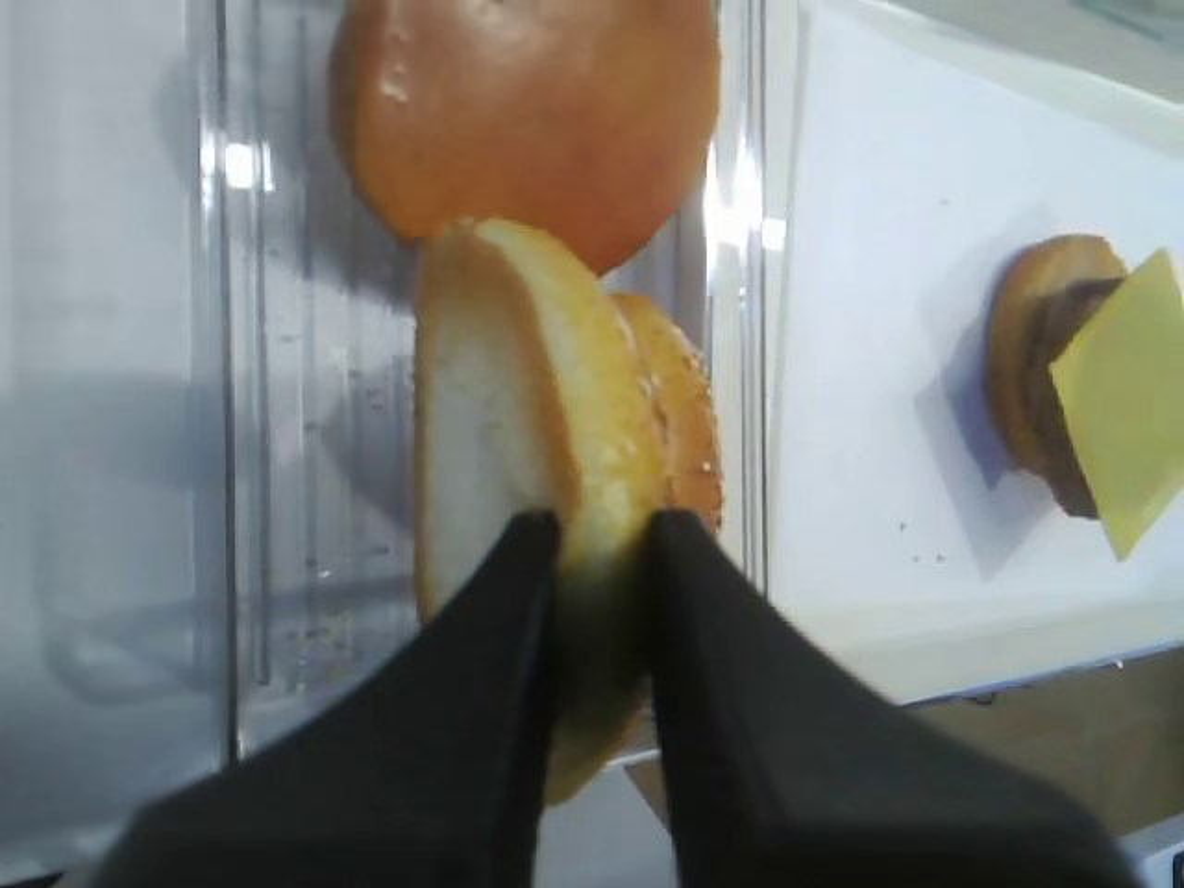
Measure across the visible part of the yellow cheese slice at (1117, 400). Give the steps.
Real span ≈ 9.8 cm
Edge pixels: (1117, 289), (1117, 557)
Span in the image = 557 - 289 = 268 px
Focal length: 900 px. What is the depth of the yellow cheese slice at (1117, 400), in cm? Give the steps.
Depth = focal length × real span / span in the image = 900 × 9.8 / 268 = 32.9 cm
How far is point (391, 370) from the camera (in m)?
0.236
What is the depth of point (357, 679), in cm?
23.2
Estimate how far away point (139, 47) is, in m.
0.206
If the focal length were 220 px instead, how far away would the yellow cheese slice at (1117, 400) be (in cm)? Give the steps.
Depth = focal length × real span / span in the image = 220 × 9.8 / 268 = 8.0 cm
